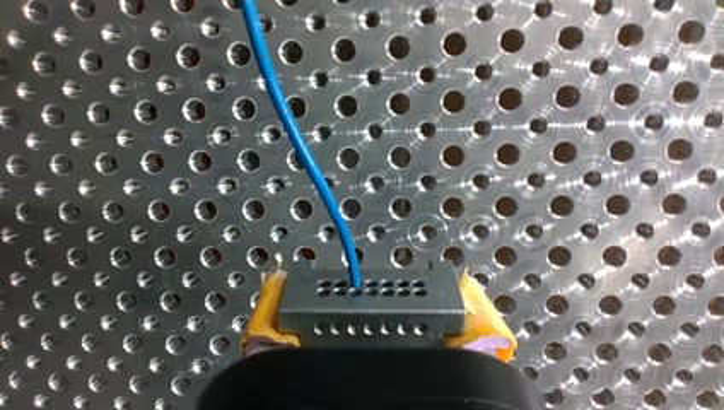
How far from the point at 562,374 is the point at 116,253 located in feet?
0.64

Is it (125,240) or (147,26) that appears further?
(125,240)

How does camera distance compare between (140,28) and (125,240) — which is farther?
(125,240)

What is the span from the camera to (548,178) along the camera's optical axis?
19.3 centimetres

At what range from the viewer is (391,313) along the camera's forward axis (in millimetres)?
111

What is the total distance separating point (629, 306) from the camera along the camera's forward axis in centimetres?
20.1

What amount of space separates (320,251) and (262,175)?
39 millimetres

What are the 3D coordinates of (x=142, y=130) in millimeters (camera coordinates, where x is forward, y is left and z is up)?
(206, 89, 35)

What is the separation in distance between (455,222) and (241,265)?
0.09m

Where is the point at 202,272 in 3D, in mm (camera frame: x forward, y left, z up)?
(218, 68, -22)

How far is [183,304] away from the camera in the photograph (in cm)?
22.2

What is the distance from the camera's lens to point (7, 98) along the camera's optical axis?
210mm

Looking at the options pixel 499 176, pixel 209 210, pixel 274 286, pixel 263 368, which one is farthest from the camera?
pixel 209 210

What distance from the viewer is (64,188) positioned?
21.6 centimetres

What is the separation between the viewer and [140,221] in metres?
0.21

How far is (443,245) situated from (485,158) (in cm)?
3.8

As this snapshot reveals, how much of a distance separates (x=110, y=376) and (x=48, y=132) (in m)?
0.11

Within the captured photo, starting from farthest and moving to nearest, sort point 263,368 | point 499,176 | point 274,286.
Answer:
point 499,176 → point 274,286 → point 263,368

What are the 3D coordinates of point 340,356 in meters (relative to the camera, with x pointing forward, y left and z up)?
(0.082, 0.004, -0.022)

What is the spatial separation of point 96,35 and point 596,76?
188mm

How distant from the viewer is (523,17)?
0.18 m

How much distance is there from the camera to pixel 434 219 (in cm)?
20.2
